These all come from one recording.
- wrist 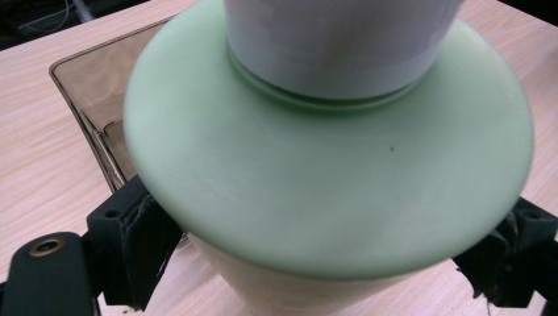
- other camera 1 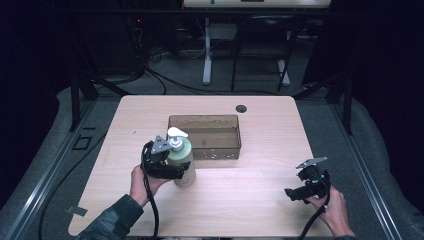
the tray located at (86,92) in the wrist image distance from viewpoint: 9.7 in
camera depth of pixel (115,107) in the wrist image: 10.7 in
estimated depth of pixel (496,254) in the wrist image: 2.6 in
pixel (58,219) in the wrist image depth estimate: 9.0 in
